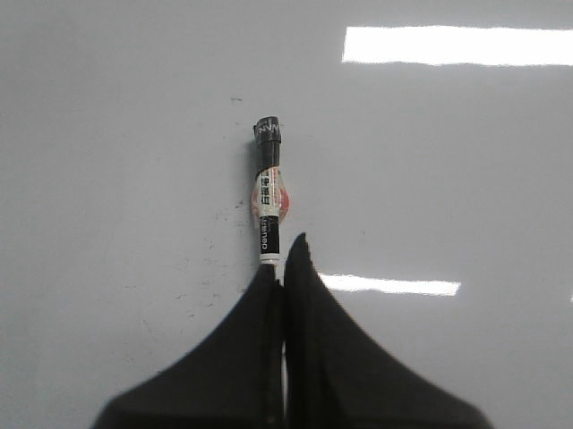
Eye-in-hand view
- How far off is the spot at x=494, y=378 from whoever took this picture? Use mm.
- 323 millimetres or so.
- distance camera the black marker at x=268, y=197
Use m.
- Roughly 0.304 metres from the viewpoint.
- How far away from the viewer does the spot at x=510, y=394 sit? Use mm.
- The camera is 320 millimetres from the spot at x=510, y=394.
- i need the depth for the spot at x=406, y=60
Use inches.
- It's 15.1 inches away.
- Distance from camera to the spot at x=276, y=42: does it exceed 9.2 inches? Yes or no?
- yes
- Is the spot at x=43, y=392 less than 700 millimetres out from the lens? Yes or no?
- yes
